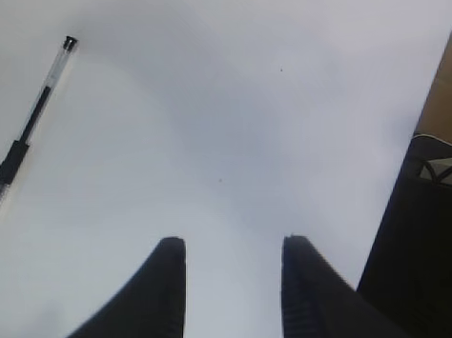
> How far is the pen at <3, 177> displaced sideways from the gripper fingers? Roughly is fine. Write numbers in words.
fifteen centimetres left
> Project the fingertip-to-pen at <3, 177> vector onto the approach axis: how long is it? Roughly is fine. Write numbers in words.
nineteen centimetres
